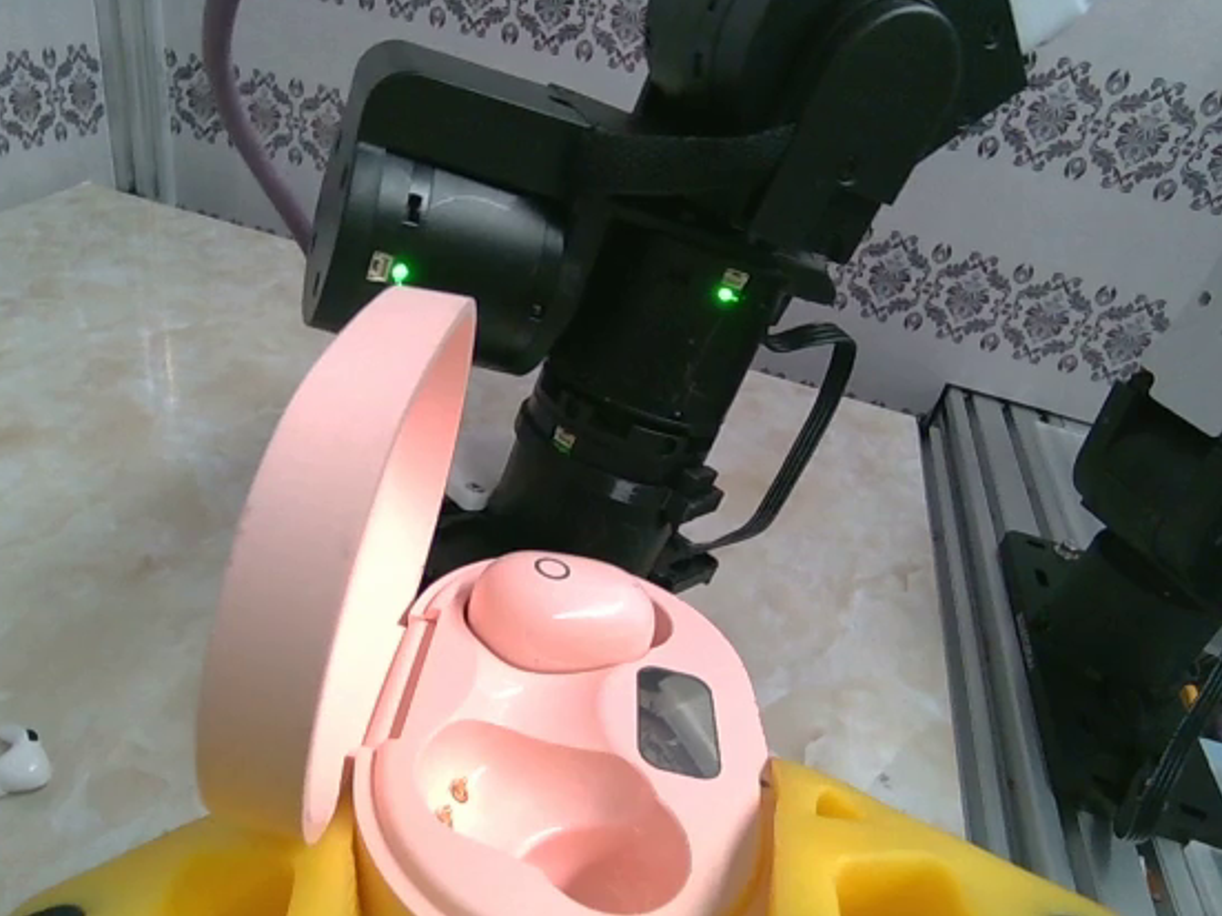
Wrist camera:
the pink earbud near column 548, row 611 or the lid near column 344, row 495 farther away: the pink earbud
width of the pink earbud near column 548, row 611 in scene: 0.021 m
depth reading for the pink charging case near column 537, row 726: 0.085 m
